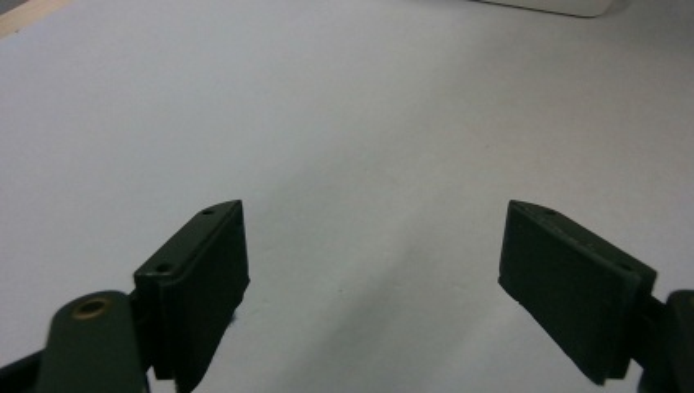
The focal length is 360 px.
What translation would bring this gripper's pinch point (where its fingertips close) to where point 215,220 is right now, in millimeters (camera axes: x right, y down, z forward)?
(-41, -2, -30)

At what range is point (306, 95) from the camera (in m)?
0.224

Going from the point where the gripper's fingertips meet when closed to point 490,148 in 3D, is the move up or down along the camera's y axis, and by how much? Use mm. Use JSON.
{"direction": "up", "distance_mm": 33}

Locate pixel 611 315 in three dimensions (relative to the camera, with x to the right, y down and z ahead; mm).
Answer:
(52, 23, 70)

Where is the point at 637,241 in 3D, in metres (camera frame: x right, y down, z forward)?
(0.127, 0.020, 0.154)

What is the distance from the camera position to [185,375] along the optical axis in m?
0.068

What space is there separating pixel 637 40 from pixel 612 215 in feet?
0.419

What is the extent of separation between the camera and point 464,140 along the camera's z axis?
0.192 m

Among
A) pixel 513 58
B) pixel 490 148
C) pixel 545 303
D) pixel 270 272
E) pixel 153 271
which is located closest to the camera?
pixel 153 271

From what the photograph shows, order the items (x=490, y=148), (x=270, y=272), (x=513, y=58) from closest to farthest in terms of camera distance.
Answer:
(x=270, y=272) < (x=490, y=148) < (x=513, y=58)

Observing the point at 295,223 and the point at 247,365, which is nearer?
the point at 247,365

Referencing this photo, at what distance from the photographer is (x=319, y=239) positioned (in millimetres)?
173

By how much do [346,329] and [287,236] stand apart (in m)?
0.053

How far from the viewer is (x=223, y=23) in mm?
274

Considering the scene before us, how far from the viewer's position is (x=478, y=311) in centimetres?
14.8

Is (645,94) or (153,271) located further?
(645,94)

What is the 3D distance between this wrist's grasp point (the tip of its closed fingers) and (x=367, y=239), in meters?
0.058

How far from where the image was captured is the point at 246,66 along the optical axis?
0.245 metres

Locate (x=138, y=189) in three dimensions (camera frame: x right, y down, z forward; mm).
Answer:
(-119, -4, 202)

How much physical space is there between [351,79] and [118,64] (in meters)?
0.179

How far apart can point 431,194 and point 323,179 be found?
57 millimetres

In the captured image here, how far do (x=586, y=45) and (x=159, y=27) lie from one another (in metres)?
0.308

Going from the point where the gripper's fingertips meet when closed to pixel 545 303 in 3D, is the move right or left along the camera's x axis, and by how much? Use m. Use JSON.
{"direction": "right", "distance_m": 0.039}

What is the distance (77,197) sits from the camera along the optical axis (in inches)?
8.03

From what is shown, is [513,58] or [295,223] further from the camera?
[513,58]

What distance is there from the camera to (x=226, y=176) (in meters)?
0.199
